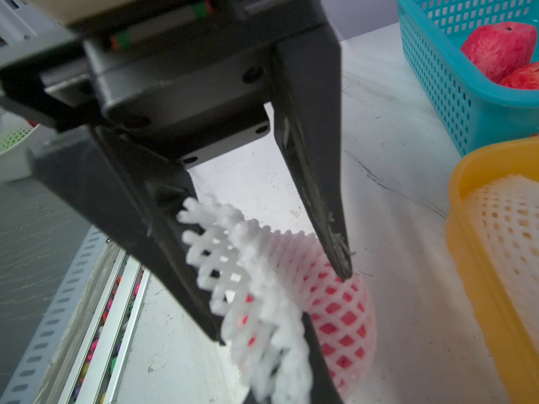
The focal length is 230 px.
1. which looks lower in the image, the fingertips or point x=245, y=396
Point x=245, y=396 is lower in the image.
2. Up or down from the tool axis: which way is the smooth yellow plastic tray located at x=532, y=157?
In the gripper's own frame, the vertical direction toward the smooth yellow plastic tray located at x=532, y=157 is up.
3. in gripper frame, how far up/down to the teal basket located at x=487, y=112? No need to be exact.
The up/down offset of the teal basket located at x=487, y=112 from the tool axis, in the gripper frame, is 6 cm up.
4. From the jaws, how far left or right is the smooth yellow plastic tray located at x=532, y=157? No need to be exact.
18 cm to the right to line up with the smooth yellow plastic tray located at x=532, y=157.
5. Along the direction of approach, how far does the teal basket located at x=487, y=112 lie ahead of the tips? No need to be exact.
Roughly 12 cm ahead of the tips.
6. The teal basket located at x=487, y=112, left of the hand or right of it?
The answer is right.
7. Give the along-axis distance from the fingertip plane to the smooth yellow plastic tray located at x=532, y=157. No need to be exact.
Something like 10 cm.
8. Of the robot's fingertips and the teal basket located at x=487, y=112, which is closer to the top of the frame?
The teal basket located at x=487, y=112 is nearer the top of the frame than the robot's fingertips.
